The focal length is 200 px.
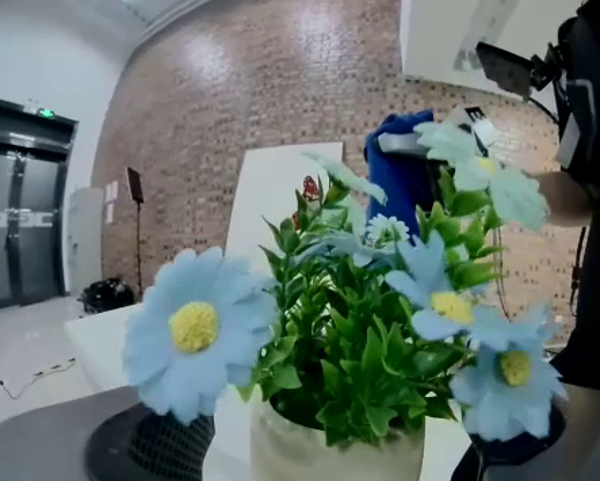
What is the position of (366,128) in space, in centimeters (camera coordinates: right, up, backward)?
(51.8, 96.4, -159.6)

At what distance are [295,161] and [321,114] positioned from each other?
0.517 metres

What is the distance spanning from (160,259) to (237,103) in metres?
1.941

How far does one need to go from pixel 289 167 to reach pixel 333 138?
44.7cm

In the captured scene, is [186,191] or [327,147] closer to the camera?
[327,147]

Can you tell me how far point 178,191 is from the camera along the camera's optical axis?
2271 millimetres

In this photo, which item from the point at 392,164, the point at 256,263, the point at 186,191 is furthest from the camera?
the point at 186,191

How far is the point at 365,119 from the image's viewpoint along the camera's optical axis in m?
1.603

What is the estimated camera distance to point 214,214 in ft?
6.776

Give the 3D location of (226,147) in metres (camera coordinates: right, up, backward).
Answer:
(-0.757, 0.953, -2.060)

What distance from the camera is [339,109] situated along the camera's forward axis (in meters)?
1.684

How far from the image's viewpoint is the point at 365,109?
5.271 ft

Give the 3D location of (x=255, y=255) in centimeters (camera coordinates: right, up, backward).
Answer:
(-35.6, -11.4, -165.2)

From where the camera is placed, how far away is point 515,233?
1.110m

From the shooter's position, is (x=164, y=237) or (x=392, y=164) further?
(x=164, y=237)

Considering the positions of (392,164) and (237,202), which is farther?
(237,202)

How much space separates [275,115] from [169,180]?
4.711ft

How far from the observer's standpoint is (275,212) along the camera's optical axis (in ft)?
5.494

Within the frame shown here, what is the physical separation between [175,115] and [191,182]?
1.094 m

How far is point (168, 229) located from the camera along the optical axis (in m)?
2.304

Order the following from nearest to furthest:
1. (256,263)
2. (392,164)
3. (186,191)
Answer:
1. (392,164)
2. (256,263)
3. (186,191)

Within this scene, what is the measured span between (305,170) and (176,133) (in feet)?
6.170

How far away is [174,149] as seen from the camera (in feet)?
7.704
